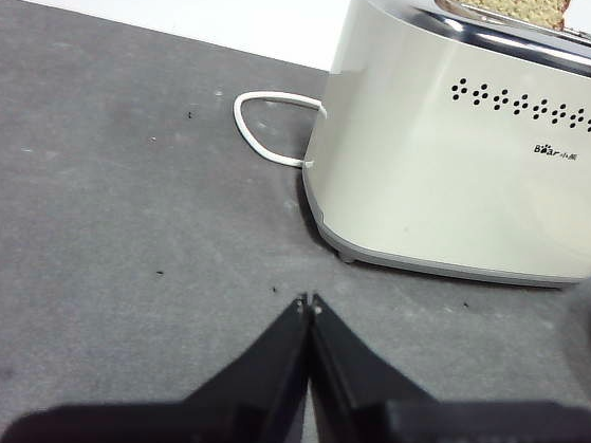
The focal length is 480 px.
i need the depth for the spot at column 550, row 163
30.6 centimetres
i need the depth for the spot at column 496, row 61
26.5 centimetres
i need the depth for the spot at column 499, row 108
28.1 centimetres
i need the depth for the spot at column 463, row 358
30.8 centimetres
